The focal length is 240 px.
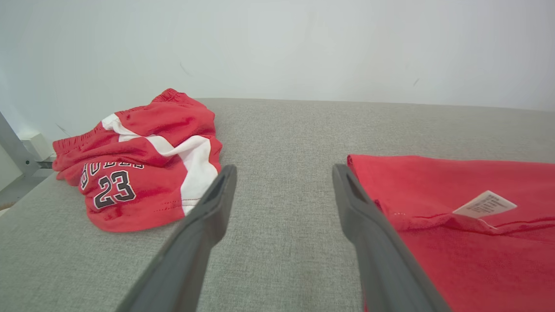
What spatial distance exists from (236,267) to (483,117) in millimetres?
431

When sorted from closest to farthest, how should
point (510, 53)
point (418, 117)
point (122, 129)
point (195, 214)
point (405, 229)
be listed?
point (195, 214), point (405, 229), point (122, 129), point (418, 117), point (510, 53)

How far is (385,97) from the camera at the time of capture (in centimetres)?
58.7

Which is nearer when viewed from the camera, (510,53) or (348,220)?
(348,220)

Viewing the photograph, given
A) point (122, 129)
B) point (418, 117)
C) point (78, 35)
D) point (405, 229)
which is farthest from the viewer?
point (78, 35)

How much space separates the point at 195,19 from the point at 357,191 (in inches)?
23.32

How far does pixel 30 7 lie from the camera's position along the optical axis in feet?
1.782

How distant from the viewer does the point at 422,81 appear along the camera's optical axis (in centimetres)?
56.0

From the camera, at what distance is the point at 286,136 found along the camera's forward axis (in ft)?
1.031

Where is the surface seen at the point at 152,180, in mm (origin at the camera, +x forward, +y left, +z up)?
(220, 117, -24)

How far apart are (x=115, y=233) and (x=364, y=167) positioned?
24.2 centimetres

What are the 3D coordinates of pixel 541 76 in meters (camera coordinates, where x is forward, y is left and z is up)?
(0.522, -0.635, 0.194)

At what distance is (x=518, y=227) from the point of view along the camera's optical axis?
0.580ft

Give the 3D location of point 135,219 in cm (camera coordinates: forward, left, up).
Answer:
(20.0, 12.3, -5.5)

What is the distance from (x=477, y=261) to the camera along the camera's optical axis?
0.536 feet

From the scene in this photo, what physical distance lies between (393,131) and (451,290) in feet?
0.703

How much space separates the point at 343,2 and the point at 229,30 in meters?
0.256

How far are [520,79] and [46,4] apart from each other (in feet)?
3.757

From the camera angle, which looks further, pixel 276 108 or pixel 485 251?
pixel 276 108

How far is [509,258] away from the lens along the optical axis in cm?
16.2

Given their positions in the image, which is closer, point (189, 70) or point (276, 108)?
point (276, 108)

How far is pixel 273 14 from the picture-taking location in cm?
51.8

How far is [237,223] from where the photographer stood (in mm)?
205
